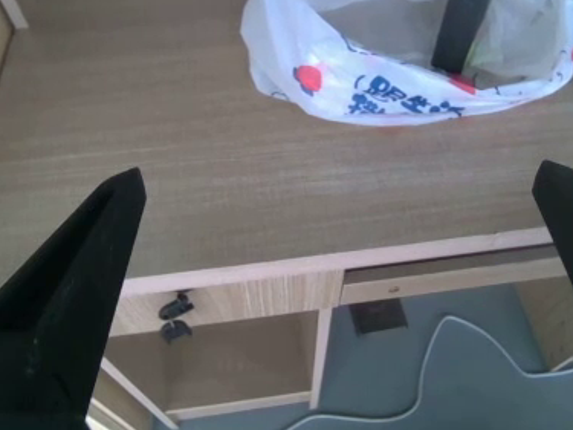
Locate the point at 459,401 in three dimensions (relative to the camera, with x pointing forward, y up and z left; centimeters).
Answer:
(100.7, -37.6, -34.9)

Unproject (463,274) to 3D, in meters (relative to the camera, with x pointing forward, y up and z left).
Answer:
(0.521, -0.063, -0.186)

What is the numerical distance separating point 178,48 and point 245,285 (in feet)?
0.86

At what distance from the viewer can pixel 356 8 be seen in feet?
1.75

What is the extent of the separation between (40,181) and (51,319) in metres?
0.39

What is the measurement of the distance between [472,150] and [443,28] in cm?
12.2

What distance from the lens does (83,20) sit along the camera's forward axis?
21.65 inches

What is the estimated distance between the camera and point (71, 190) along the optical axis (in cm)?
42.7

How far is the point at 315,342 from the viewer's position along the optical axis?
68.7cm

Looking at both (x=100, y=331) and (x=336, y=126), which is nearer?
(x=100, y=331)

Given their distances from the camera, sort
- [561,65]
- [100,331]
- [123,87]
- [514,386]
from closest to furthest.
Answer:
[100,331], [561,65], [123,87], [514,386]

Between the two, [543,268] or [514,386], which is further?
[514,386]

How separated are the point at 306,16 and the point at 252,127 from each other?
0.376 feet

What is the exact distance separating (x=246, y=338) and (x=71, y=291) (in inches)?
34.53

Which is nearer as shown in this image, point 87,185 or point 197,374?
point 87,185

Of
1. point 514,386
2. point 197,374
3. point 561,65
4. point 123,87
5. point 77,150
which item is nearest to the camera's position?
point 561,65

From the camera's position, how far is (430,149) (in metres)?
0.45

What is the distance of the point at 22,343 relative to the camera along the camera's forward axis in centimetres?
8.0

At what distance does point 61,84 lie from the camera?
1.629 ft

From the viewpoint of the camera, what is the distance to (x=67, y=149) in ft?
1.48

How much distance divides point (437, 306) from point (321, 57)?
0.86m

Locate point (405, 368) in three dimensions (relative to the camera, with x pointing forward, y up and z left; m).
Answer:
(1.044, -0.320, -0.250)

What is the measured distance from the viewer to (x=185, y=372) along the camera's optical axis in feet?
2.96
